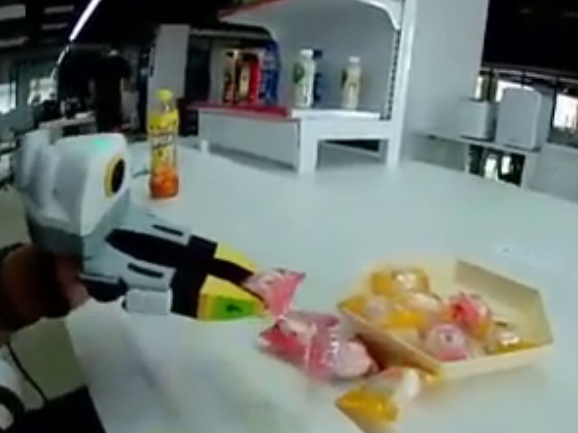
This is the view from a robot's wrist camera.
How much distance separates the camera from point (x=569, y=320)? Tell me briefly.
From the viewpoint of this photo, point (x=569, y=320) is 0.374 m away.

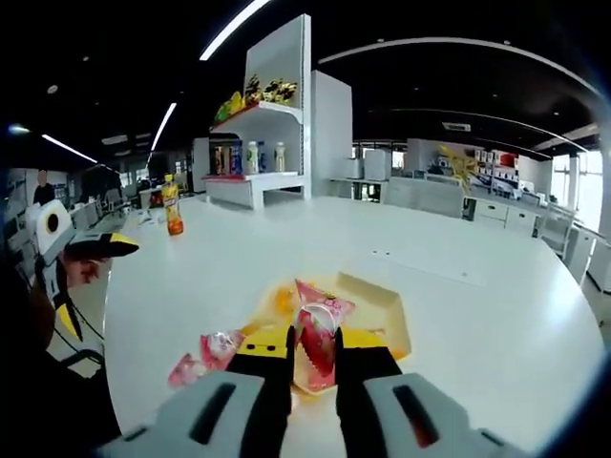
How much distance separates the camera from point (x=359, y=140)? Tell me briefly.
From the viewpoint of this photo, point (x=359, y=140) is 5.752 m away.

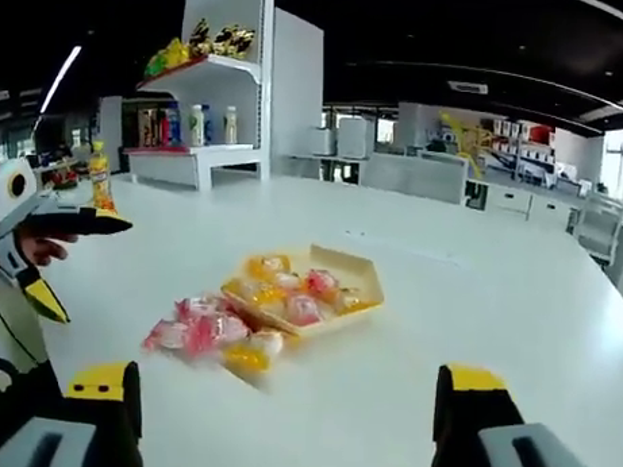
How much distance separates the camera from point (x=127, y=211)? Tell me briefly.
From the viewpoint of this photo, point (x=127, y=211) is 0.740 m away.

